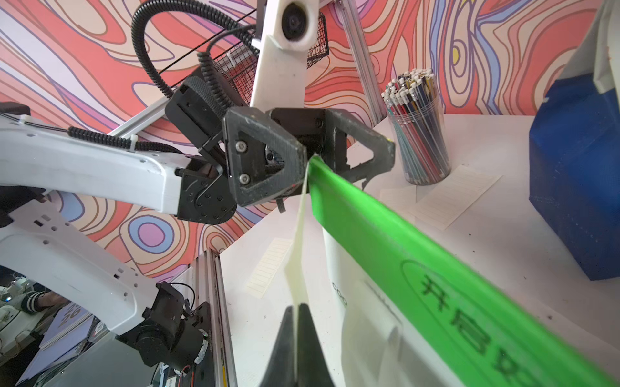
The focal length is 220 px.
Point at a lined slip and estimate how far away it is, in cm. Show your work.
Position in the image: (455, 194)
Edge pixels: (443, 180), (467, 208)
Apparent size = √((467 - 443)² + (208 - 180)²) = 37 px
Real size ≈ 6.9 cm
Distance from the camera = focal length × real size / apparent size = 220 × 6.9 / 37 = 41.0 cm
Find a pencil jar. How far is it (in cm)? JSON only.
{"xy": [414, 104], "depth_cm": 35.5}
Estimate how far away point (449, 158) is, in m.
0.46
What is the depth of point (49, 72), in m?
0.45
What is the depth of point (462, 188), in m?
0.39
